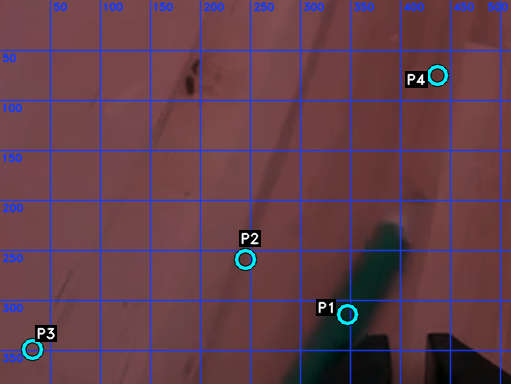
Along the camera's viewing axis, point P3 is 11.6 cm out.
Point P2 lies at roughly 12.2 cm from the camera.
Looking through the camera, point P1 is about 11.3 cm away.
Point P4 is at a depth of 14.3 cm.
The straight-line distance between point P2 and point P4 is 6.2 cm.
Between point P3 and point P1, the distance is 5.6 cm.
